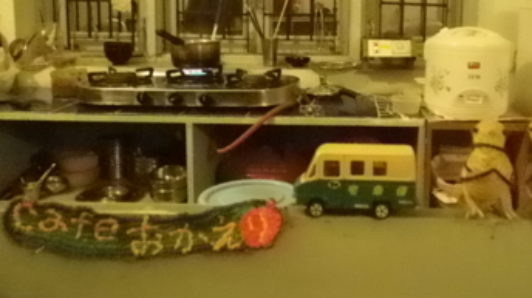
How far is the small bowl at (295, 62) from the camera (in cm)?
197.0
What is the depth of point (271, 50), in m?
1.95
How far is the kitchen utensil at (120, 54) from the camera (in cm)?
201.5
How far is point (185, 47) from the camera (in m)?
1.68
